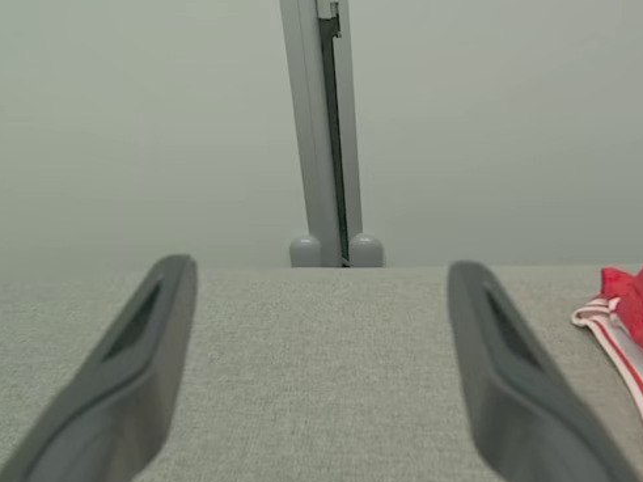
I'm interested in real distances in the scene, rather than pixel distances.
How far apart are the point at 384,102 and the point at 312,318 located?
1.135ft

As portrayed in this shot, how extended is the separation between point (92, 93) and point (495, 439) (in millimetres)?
726

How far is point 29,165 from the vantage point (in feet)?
2.567

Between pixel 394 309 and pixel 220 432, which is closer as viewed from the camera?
pixel 220 432

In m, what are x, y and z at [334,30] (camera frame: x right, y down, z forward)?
(0.013, -0.215, 0.660)

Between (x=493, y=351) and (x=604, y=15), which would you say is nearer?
(x=493, y=351)

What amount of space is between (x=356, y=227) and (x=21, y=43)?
42.3 centimetres

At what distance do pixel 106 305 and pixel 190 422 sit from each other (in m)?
0.153

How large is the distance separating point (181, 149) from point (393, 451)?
0.528 metres

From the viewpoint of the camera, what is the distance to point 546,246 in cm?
72.5

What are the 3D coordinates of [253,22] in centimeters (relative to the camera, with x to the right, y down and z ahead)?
(-6.9, -22.2, 66.0)

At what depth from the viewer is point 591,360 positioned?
33.6cm

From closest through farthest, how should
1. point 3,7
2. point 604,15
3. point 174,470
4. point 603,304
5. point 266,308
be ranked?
point 174,470 → point 603,304 → point 266,308 → point 604,15 → point 3,7

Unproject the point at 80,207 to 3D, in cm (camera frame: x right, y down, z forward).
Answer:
(-29.6, -4.2, 79.9)

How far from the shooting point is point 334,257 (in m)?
0.779

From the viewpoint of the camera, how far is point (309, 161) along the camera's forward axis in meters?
0.724

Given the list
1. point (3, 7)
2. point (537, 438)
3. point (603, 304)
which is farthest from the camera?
point (3, 7)

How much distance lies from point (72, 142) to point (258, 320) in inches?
18.31

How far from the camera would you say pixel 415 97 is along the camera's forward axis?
67.0 cm

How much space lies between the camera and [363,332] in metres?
0.380

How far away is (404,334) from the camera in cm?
37.4

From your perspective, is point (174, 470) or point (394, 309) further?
point (394, 309)

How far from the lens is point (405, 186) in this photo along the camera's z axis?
0.719 metres
